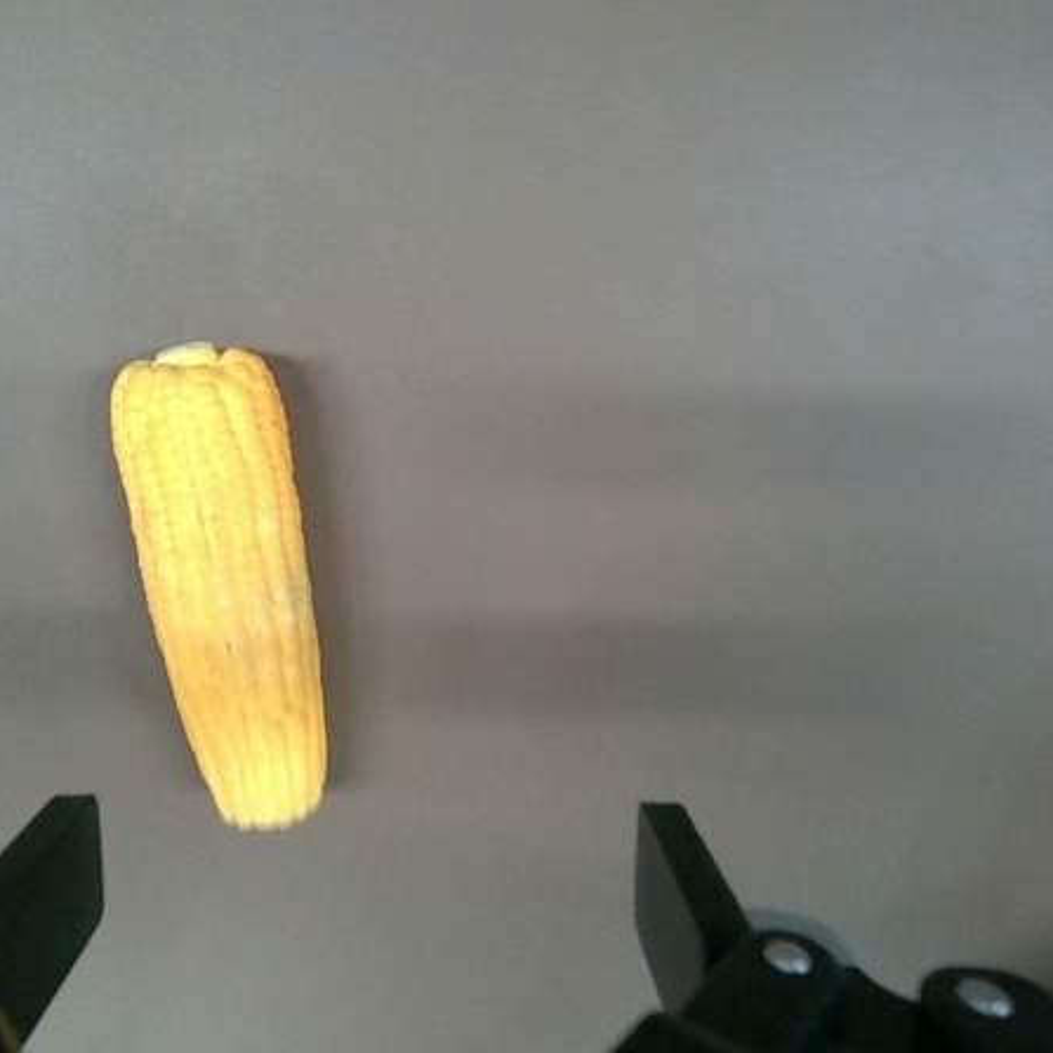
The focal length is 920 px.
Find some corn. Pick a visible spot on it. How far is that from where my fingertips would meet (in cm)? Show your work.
Where the fingertips would meet: at (377, 823), depth ≈ 16.4 cm
Corn: at (199, 415), depth ≈ 25.2 cm
Forward = object depth - fingertip depth = 25.2 - 16.4 = 8.8 cm
Right of the fingertips ≈ -5.5 cm
Down from the fingertips ≈ -8.1 cm
Distance = √(forward² + right² + down²) = √(8.8² + (-5.5)² + (-8.1)²) = 13.2 cm
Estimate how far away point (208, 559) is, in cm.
26.0
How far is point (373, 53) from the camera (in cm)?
27.2
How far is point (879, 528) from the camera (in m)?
0.312
